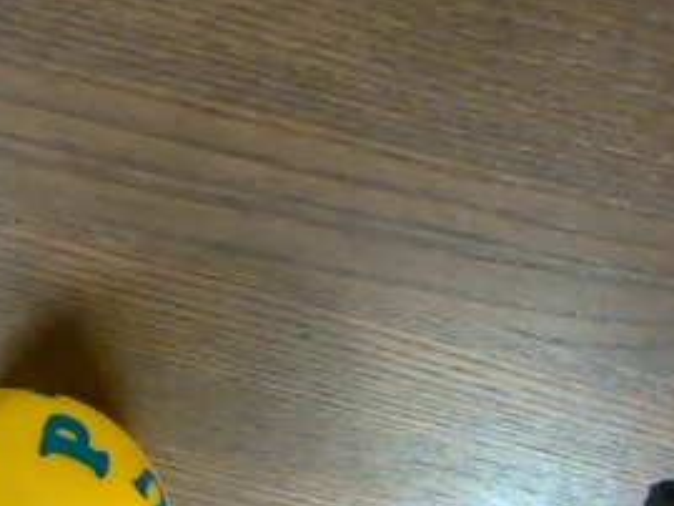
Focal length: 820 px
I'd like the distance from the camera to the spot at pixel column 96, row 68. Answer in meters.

It's about 0.163 meters away.

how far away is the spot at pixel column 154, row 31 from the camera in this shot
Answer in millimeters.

The camera is 162 millimeters from the spot at pixel column 154, row 31.

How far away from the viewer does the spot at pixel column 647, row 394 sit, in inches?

Depth: 8.0 inches.

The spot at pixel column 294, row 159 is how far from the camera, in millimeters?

The camera is 174 millimeters from the spot at pixel column 294, row 159.

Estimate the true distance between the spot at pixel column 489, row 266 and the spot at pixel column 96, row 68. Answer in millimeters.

Estimated: 96 millimeters.

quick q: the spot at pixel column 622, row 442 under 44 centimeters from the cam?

Yes.

